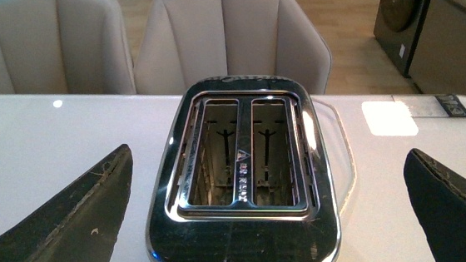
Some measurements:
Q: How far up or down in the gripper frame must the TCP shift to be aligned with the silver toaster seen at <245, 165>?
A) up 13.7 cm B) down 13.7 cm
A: B)
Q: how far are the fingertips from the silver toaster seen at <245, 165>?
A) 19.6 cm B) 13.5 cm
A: A)
